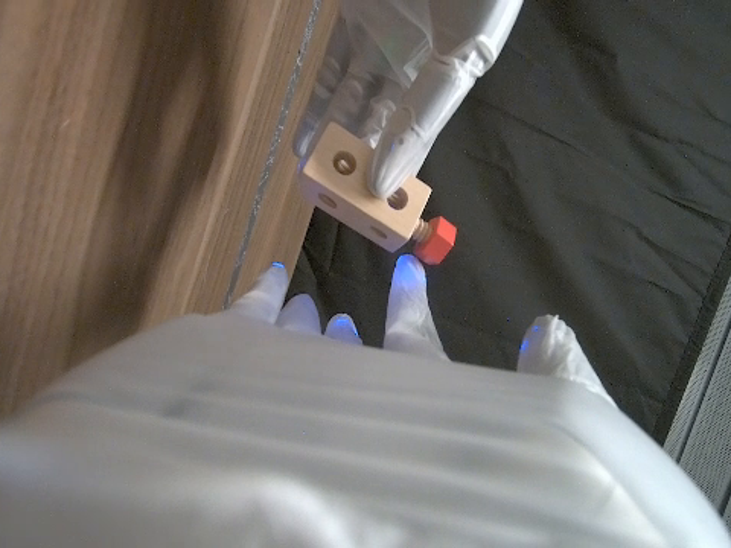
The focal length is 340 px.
Input: How far is the spot at pixel (641, 363) from me, looking through this camera in cm? No need to be exact. Digits only.
Output: 65
Input: How far does the spot at pixel (591, 200) sit from the spot at pixel (477, 145) in cm? No need to be exact. Digits only.
Output: 25
Input: What's the range from the camera to the spot at pixel (588, 60) in cm? No need to be exact. Digits only.
Output: 63
Input: How far away from the viewer does the spot at pixel (483, 250) sit in cm? No need to be exact. Digits only.
Output: 65
Input: For this image, determine the depth of the spot at pixel (477, 145). (Unit: cm) No need to be exact. Digits only.
Output: 64
Input: How far does the camera sit from the spot at pixel (256, 227) in cm? No need to be exact. Digits only.
Output: 41
Input: From this vantage point, how far off is the spot at pixel (486, 294) in cm? No need to be exact. Digits only.
Output: 65
Input: In this image, is the spot at pixel (591, 200) over 91cm away from the camera? Yes or no?
Output: No
